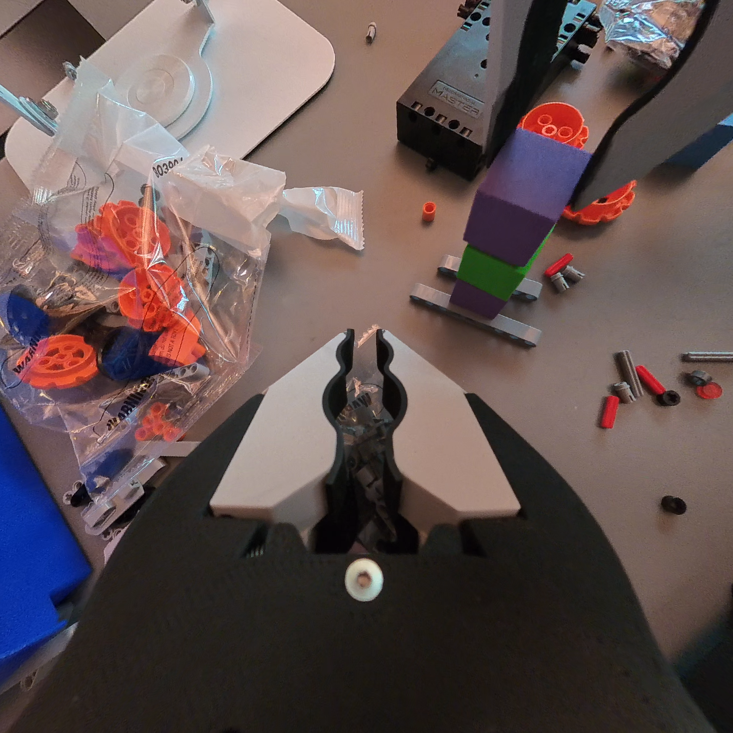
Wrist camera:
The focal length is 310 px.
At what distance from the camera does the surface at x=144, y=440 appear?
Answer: The camera is 0.175 m from the surface at x=144, y=440.
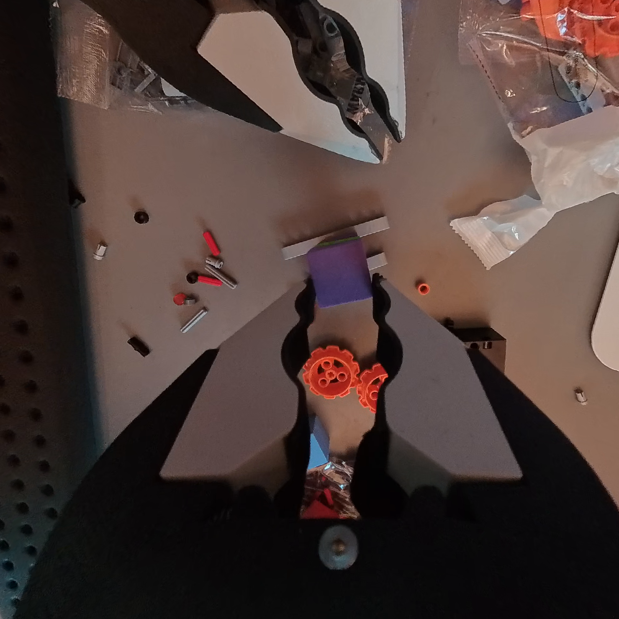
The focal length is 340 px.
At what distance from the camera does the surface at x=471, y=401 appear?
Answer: The camera is 0.075 m from the surface at x=471, y=401.
